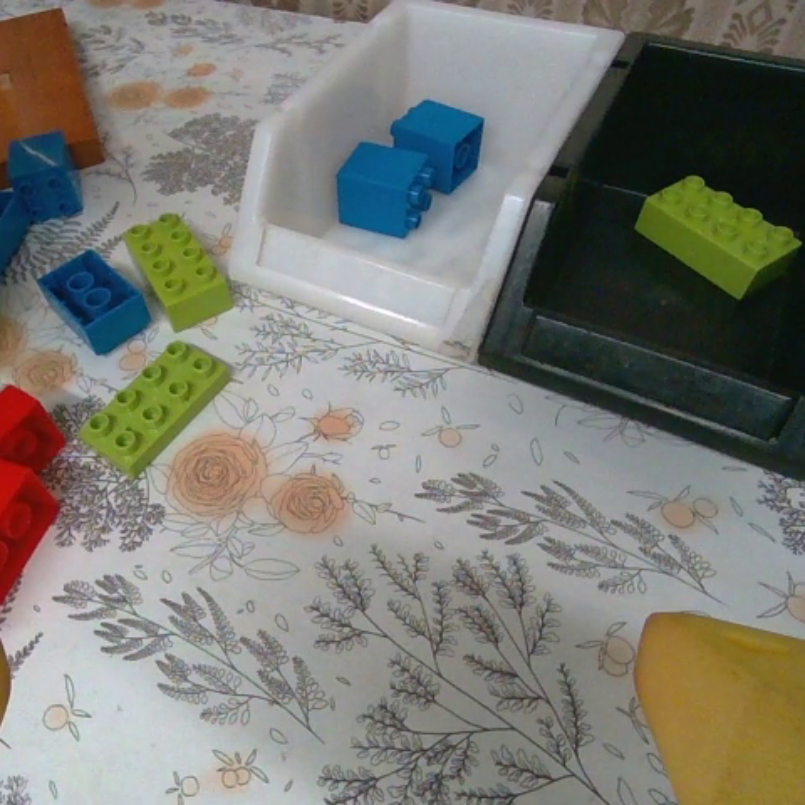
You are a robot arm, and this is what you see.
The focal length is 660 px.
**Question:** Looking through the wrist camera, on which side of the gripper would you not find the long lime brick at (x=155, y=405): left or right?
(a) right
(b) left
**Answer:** (a) right

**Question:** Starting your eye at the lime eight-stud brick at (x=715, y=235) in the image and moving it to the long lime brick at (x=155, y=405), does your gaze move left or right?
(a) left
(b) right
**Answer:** (a) left

